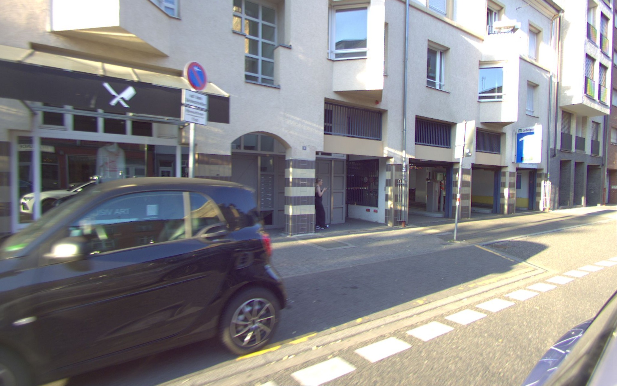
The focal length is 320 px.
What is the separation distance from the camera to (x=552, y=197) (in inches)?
697

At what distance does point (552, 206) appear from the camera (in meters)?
17.9

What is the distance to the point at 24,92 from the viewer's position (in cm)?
457

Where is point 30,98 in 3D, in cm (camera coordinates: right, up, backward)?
(-399, 127, -465)

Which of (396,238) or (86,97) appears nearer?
(86,97)

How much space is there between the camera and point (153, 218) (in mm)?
2464

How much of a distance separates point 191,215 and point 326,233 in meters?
6.76

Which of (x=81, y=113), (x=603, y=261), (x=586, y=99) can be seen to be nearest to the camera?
(x=81, y=113)

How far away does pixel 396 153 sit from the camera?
10832 millimetres

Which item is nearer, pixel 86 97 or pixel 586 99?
pixel 86 97

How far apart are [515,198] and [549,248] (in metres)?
12.9

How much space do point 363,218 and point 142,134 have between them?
8.32 metres

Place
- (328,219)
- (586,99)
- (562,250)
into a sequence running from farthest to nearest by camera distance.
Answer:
(586,99), (328,219), (562,250)

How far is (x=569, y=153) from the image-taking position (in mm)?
18811

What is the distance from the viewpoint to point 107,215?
7.82 ft

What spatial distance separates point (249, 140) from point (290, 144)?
9.84ft

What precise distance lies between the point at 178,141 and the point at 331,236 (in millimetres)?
4507

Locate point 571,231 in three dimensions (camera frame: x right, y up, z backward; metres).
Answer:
(8.62, -1.31, -10.28)

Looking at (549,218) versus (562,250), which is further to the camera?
(549,218)

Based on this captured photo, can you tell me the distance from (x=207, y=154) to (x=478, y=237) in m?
7.69

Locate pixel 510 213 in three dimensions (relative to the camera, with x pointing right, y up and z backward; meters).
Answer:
(9.72, -1.09, -15.05)

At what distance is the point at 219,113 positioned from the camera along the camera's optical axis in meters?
6.18

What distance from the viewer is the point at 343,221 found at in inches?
450
